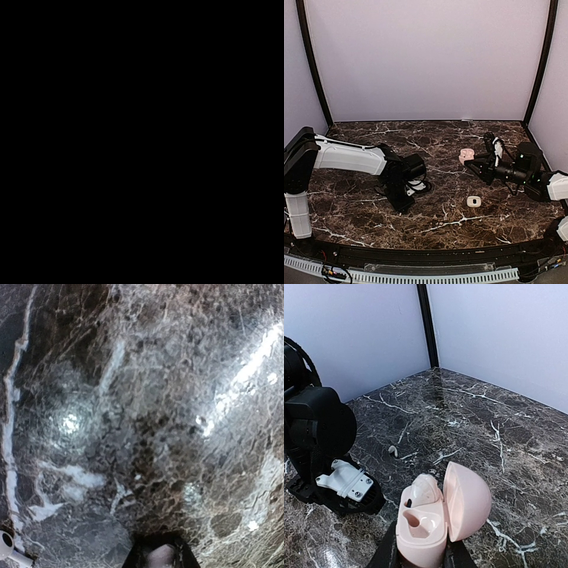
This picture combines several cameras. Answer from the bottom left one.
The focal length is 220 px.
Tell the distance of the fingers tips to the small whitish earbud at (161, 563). 0.5 in.
